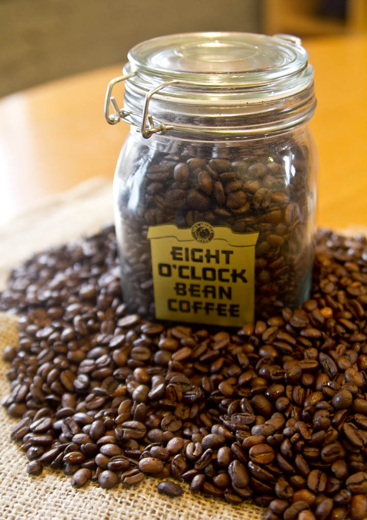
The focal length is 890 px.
How wide do my fingers need to spread to hold the jar label seen at (x=203, y=274) in mm? No need to be exact. Return JSON.
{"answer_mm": 58}

More than 50 mm wide: is that true of the glass jar seen at (x=215, y=176)? Return JSON.
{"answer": true}

So how far away from us is the glass jar seen at (x=215, y=176) in this picture in mm? No need to be exact. Return JSON.
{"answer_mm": 461}

I'd like to know the distance between the glass lid seen at (x=215, y=84) and the jar label seen at (x=203, y=274). Give it in mm. No need to be exact. Return JSON.
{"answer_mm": 105}

What is the longest measurement of the glass jar seen at (x=215, y=176) in mm? No need to be exact. Return JSON.
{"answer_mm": 155}

